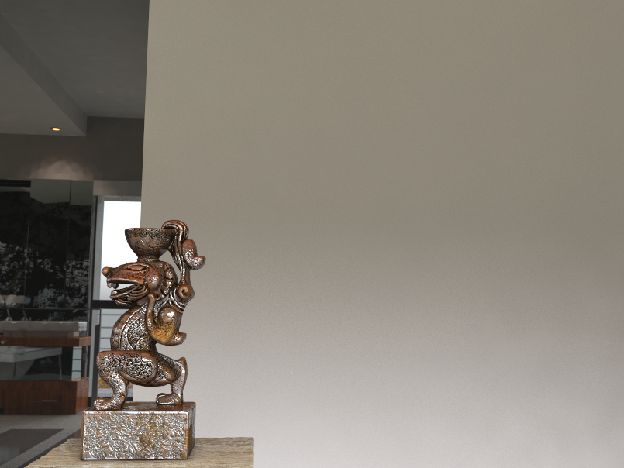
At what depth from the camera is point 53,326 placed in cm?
269

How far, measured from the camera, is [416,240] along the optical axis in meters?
2.84

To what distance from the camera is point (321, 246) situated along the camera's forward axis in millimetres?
2806

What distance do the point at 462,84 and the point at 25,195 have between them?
1.86 m

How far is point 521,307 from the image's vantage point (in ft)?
9.32

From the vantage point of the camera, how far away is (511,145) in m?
2.92

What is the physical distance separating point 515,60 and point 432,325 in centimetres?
120

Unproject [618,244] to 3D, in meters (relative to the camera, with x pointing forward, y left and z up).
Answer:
(2.91, -1.30, -0.04)

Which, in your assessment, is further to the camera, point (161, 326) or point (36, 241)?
point (36, 241)

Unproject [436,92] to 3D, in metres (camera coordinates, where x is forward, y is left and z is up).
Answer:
(2.92, -0.53, 0.60)

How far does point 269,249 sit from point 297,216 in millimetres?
176

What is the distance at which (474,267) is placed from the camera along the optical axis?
285 cm

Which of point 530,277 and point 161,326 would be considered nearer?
point 161,326

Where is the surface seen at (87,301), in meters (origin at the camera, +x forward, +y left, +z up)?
(2.71, 0.88, -0.26)

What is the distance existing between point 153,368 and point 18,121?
204cm

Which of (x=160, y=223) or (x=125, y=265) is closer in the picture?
(x=125, y=265)

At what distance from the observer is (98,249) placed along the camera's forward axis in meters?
2.73

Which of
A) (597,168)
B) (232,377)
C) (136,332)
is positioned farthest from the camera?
(597,168)

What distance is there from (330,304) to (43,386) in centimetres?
116

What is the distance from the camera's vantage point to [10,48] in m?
2.80

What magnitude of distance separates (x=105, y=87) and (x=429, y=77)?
1.35 meters

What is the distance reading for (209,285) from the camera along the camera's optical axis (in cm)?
275

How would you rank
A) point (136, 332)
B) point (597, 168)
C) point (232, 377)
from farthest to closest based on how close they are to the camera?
point (597, 168) → point (232, 377) → point (136, 332)
